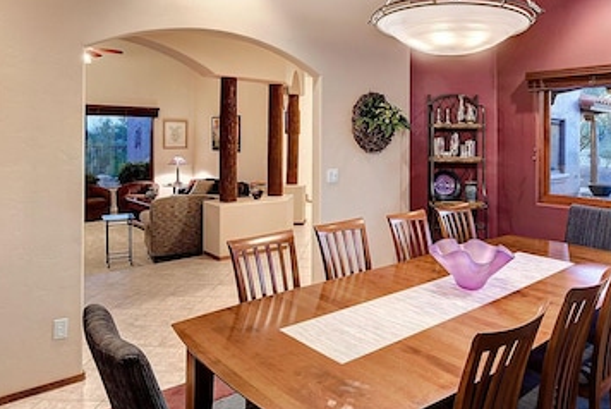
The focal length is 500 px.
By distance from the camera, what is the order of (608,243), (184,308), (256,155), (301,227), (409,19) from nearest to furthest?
1. (409,19)
2. (608,243)
3. (184,308)
4. (301,227)
5. (256,155)

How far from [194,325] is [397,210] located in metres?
3.22

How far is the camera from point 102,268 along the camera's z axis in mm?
5898

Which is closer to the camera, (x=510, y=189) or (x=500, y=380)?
(x=500, y=380)

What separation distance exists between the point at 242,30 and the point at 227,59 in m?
3.01

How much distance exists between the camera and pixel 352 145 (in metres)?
4.45

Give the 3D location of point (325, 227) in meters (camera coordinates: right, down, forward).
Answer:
(0.13, 0.13, 2.90)

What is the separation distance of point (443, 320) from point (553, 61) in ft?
10.9

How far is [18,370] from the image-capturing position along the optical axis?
9.88 feet

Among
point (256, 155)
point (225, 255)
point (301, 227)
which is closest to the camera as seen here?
point (225, 255)

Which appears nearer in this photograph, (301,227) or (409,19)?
(409,19)

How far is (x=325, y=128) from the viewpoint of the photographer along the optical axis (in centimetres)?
426

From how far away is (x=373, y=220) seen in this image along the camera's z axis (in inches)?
186

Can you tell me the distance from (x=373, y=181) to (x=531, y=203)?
1.53 metres

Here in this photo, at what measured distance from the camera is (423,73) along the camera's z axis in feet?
16.3

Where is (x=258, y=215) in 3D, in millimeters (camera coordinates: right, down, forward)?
(-575, 129, 6447)

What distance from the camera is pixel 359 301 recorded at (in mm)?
2286

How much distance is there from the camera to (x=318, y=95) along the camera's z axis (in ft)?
13.8

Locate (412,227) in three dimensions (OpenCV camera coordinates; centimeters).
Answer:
(75, 16, 338)

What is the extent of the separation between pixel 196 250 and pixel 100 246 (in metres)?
1.59

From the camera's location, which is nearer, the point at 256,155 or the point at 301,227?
the point at 301,227

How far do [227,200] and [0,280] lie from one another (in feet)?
11.5

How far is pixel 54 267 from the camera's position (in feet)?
10.0
